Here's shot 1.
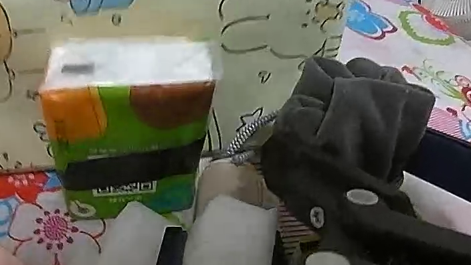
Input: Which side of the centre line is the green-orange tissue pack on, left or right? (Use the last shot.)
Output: Left.
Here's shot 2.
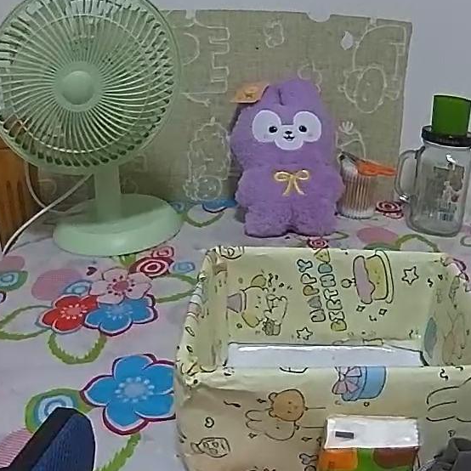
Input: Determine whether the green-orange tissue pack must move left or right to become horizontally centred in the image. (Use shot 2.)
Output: Left.
